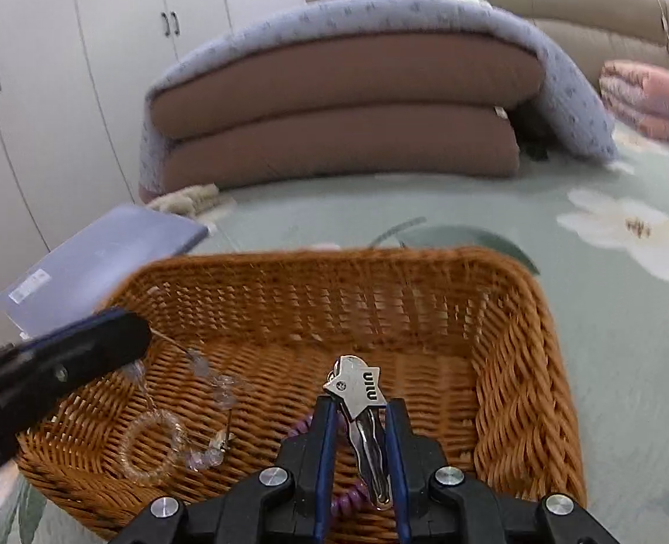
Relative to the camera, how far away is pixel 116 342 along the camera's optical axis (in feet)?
0.359

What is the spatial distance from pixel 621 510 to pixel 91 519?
0.247 meters

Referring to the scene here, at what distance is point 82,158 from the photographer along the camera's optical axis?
0.990 metres

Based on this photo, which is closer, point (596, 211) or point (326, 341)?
point (326, 341)

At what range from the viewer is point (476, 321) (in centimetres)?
19.5

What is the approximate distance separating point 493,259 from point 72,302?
1.330ft

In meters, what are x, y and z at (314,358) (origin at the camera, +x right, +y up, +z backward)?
(-0.013, -0.054, -0.222)

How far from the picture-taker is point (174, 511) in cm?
6.0

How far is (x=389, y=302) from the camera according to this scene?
0.215 meters

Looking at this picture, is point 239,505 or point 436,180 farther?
point 436,180

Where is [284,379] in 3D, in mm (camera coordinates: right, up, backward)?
(-31, -64, -211)

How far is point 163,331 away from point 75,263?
0.226m

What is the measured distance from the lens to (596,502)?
114 mm

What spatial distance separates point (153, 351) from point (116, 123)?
127.1cm

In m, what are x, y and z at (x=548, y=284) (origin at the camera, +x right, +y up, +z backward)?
(0.174, -0.006, -0.257)

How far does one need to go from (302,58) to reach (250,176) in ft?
0.679

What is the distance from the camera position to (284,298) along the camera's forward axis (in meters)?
0.235

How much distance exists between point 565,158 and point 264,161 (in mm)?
506

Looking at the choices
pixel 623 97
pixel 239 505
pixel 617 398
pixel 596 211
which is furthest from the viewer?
pixel 623 97

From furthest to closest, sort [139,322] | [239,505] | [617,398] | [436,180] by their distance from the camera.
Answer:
[436,180]
[617,398]
[139,322]
[239,505]

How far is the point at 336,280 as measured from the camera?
22.1cm

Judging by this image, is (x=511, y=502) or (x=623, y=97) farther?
(x=623, y=97)

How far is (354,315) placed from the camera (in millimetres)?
223
